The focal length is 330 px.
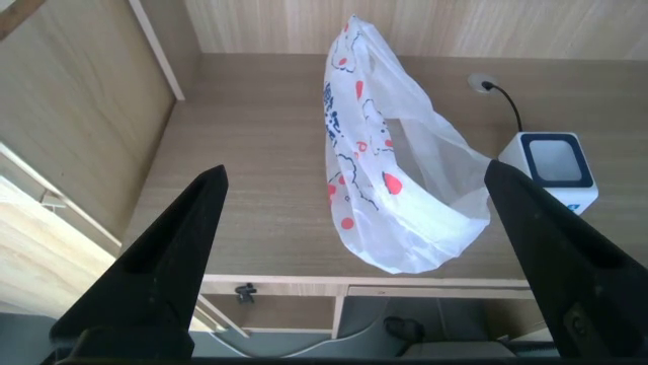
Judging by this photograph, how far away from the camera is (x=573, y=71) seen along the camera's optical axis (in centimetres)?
68.5

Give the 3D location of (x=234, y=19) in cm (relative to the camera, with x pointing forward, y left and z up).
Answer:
(64.1, 16.4, 32.4)

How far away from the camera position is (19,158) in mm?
345

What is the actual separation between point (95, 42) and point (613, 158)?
0.81 m

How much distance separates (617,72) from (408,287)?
25.61 inches

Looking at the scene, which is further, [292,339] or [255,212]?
[292,339]

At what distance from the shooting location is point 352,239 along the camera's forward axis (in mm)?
428

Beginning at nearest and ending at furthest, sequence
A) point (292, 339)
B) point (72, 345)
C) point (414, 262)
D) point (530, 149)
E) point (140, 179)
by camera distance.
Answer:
point (72, 345)
point (414, 262)
point (530, 149)
point (140, 179)
point (292, 339)

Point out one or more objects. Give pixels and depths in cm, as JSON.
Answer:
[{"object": "scanner", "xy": [552, 167], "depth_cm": 47.4}]

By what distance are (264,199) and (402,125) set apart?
26.0cm

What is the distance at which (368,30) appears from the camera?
0.51 metres

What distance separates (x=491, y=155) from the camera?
22.10 inches

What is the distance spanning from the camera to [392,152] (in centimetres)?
38.0

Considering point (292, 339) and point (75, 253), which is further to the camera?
point (292, 339)

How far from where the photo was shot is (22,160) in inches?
13.72

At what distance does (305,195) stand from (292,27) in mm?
353

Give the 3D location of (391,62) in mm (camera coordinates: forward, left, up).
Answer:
(528, -112, 200)

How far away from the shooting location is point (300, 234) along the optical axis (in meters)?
0.48
